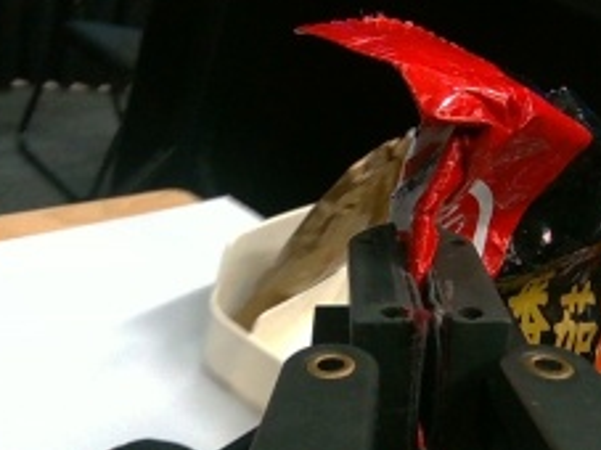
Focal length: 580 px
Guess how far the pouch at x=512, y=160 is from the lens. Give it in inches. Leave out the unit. 4.8
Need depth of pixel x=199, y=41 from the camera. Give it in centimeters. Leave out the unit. 141.5
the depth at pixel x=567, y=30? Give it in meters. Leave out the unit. 1.027
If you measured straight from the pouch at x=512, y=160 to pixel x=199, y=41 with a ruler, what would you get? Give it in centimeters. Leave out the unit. 138.8
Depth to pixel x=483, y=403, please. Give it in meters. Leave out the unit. 0.076
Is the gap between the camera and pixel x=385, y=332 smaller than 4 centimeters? No
